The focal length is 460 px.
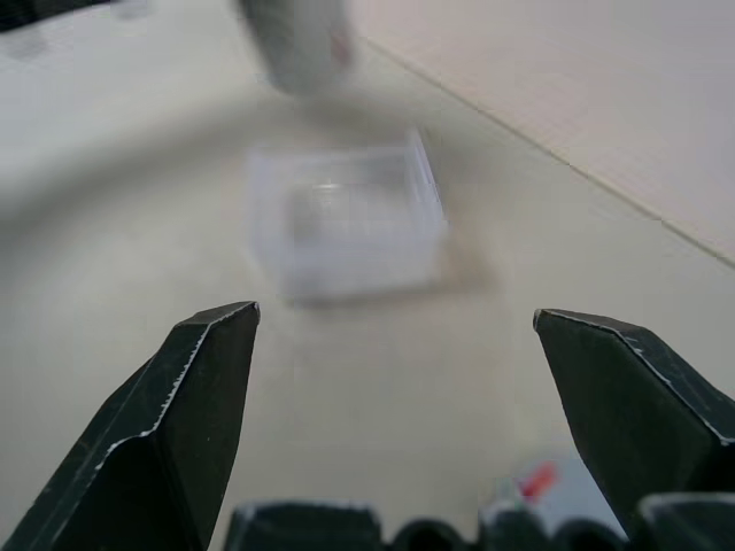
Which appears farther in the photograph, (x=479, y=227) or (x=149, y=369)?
(x=479, y=227)

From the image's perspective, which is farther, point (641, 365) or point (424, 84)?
point (424, 84)

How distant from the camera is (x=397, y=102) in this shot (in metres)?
0.357

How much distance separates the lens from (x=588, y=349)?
3.25 inches

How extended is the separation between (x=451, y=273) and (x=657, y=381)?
17.8 centimetres

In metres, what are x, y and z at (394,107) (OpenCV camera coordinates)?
(0.026, -0.129, 0.352)

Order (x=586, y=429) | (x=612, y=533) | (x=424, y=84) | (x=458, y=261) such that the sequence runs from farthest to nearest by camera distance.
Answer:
(x=424, y=84) > (x=458, y=261) > (x=586, y=429) > (x=612, y=533)

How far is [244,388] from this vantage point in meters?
0.091

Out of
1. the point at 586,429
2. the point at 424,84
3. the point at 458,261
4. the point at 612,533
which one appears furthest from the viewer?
the point at 424,84

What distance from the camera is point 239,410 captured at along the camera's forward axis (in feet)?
0.284

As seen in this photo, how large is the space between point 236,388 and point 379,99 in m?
0.322

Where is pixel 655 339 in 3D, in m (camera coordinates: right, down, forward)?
(0.047, 0.011, 0.072)

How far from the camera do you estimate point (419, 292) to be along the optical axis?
238 mm

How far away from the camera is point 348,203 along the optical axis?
286 mm

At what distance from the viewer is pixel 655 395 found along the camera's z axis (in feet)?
0.215

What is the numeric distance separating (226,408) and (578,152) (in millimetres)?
290

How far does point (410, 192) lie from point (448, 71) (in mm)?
157

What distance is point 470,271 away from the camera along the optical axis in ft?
0.792

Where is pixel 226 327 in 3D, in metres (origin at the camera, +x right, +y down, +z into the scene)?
(-0.025, 0.010, 0.083)

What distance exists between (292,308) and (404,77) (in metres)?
0.240

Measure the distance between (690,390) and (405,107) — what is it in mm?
322

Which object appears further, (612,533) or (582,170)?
(582,170)

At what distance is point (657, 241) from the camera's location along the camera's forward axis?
0.786 ft
